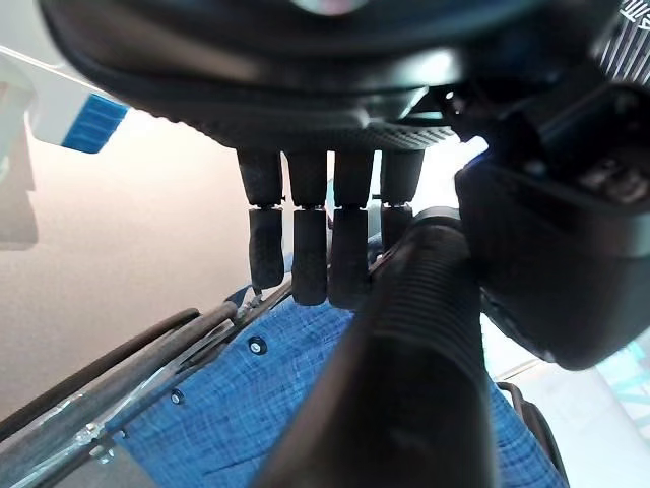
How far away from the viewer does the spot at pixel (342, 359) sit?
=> Approximately 0.048 meters.
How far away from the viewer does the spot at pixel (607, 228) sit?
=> Approximately 0.048 meters.
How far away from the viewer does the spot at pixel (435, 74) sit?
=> Approximately 0.053 meters.
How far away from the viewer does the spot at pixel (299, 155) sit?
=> Approximately 0.111 meters.
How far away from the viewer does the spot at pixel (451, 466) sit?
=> Approximately 0.038 meters.
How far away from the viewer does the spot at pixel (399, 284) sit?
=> Approximately 0.062 meters.
